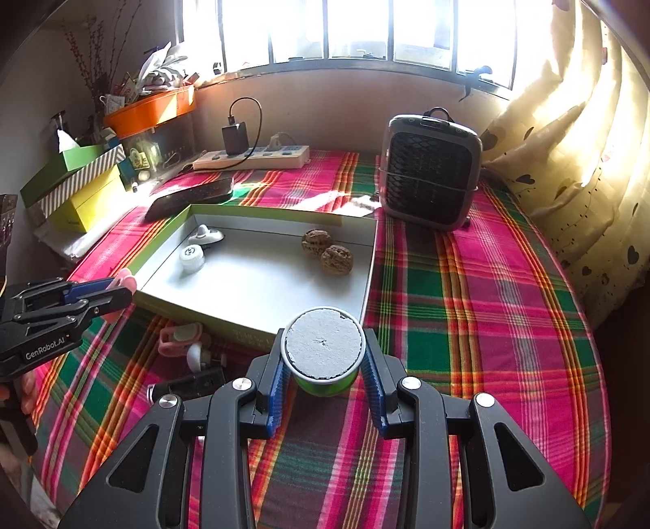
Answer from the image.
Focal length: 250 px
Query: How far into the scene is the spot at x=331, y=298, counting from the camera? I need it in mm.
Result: Its depth is about 217 millimetres.
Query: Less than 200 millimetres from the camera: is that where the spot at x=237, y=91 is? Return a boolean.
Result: false
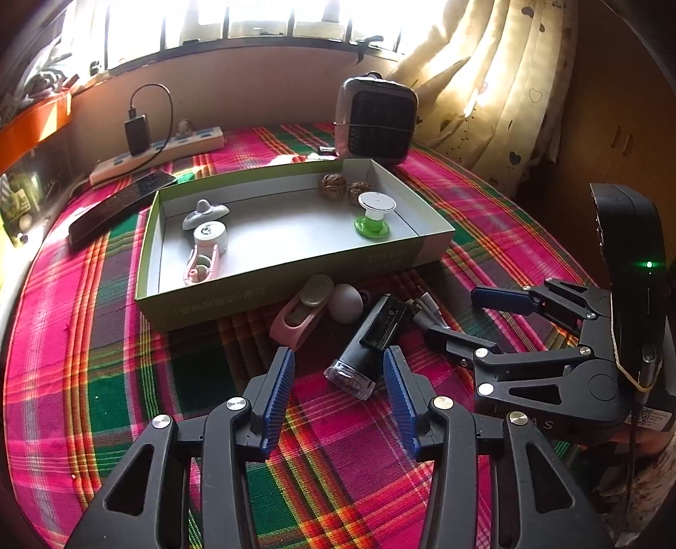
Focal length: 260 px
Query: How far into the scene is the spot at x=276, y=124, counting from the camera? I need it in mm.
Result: Its depth is about 489 millimetres.
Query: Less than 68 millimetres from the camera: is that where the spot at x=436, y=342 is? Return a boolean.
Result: false
